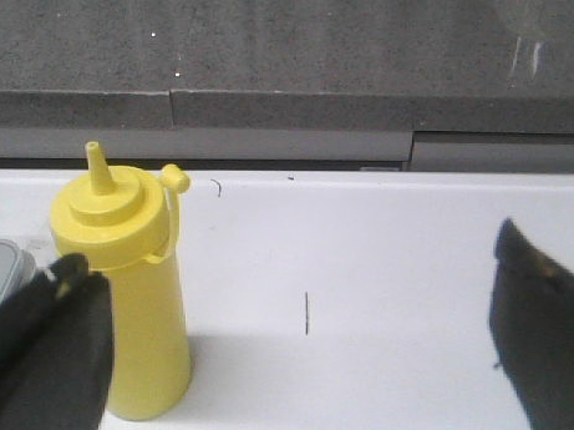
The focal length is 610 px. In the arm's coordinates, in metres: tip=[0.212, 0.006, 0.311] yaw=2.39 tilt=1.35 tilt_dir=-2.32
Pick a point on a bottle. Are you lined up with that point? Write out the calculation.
Bottle: pixel (115, 215)
Where the gripper would land if lowered straight down: below the picture
Gap right in the picture ≈ -0.093 m
Gap up in the picture ≈ 0.152 m
Picture right, in the arm's axes = (cos(yaw), sin(yaw)) = (cos(2.39), sin(2.39)) = (-0.731, 0.683)
Picture up, in the arm's axes = (-sin(yaw), cos(yaw)) = (-0.683, -0.731)
Move = gap right × picture right + gap up × picture up = -0.093 × (-0.731, 0.683) + 0.152 × (-0.683, -0.731) = (-0.036, -0.175) m
Goal = tip + move = (0.212, 0.006) + (-0.036, -0.175) = (0.176, -0.169) m
Length of the move = √((-0.036)² + (-0.175)²) = 0.179 m
Lined up (within 0.02 m)? 0.179 ≥ 0.02, so no
